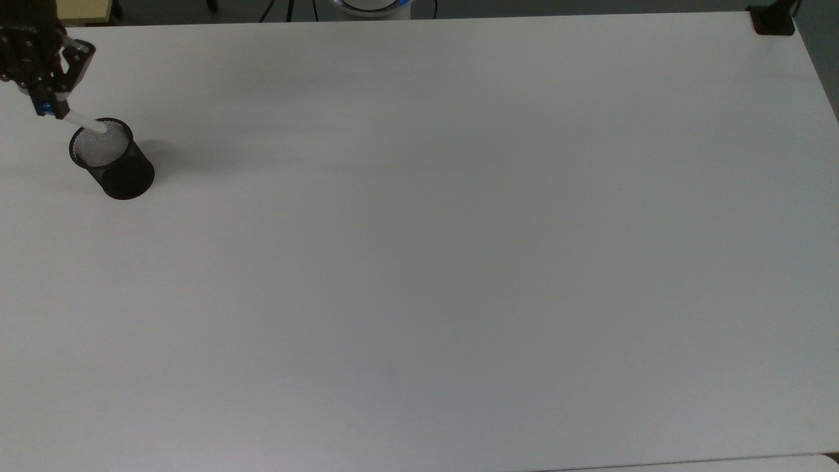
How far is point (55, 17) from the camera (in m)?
0.605
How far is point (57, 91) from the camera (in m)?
0.660
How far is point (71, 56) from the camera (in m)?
0.627
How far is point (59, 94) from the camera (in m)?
0.662
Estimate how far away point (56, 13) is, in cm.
60.4
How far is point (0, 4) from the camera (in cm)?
55.8
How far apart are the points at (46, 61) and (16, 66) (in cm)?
3.2
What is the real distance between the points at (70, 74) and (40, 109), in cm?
7.9
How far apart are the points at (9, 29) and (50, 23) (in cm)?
4.6
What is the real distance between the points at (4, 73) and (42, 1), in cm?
11.4
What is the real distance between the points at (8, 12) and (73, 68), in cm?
7.8
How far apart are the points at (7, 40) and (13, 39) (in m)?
0.007
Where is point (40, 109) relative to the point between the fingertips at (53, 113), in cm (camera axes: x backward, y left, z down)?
1.4, 0.7, -0.2
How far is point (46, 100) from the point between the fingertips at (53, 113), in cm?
1.5
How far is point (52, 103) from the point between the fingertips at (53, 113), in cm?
2.8
